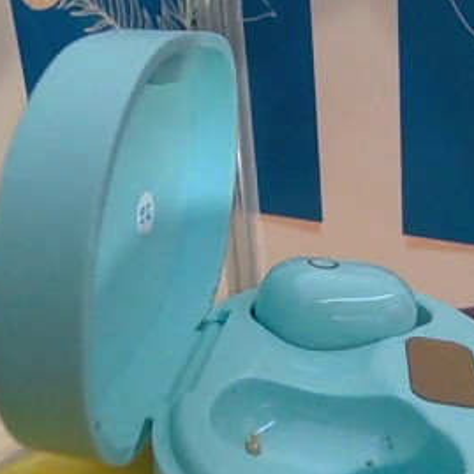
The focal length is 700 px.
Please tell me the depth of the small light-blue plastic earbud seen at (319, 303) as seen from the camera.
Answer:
Approximately 9.0 centimetres.
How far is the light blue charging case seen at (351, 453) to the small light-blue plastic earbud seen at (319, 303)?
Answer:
Approximately 2.1 centimetres.
